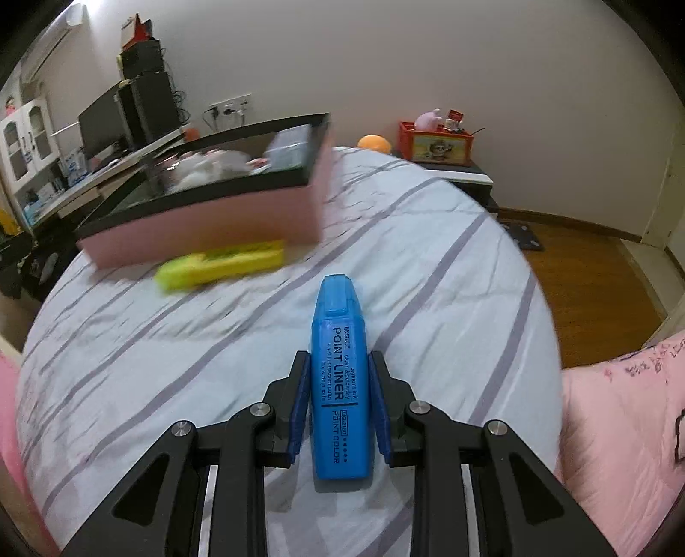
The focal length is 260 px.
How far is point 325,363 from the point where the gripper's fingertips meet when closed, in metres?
0.03

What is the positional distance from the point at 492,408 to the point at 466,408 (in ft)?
0.04

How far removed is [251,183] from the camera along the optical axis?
158 millimetres

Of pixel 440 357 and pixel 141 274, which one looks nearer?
pixel 440 357

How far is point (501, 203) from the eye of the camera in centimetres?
136.8

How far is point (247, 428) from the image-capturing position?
0.06 m

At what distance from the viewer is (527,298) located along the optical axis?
0.14 metres

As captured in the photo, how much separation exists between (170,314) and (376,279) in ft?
0.46

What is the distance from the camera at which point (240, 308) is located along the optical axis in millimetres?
153

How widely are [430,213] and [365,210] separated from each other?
2.19 inches

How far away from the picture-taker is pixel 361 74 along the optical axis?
3.029 feet

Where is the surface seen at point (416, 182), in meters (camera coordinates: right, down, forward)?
(0.080, -0.113, 0.243)

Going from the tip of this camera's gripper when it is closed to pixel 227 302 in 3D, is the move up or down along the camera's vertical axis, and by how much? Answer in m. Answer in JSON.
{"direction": "up", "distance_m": 0.031}

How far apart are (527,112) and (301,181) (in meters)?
1.61

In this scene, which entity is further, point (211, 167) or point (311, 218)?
point (211, 167)

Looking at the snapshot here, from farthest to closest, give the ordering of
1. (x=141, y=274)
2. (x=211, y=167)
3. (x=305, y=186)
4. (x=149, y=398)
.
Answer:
(x=211, y=167) → (x=141, y=274) → (x=305, y=186) → (x=149, y=398)

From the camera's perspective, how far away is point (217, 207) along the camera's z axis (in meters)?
0.17

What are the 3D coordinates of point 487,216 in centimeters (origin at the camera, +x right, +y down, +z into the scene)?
(13.5, -7.0, 20.4)

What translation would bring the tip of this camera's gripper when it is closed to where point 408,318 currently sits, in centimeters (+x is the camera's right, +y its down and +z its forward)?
(3.7, -2.3, 0.7)

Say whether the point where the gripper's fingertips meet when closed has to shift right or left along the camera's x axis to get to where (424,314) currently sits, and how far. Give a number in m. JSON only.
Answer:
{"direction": "right", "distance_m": 0.046}

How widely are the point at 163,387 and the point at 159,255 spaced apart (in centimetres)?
13.6

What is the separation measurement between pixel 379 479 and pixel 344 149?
379mm

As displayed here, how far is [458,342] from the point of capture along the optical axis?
12.3 centimetres

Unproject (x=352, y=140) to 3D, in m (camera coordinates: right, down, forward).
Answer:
(0.081, -0.785, 1.193)

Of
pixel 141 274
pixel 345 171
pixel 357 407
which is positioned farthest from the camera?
pixel 345 171

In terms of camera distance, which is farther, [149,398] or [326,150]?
[326,150]

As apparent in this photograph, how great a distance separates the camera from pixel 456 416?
0.321 ft
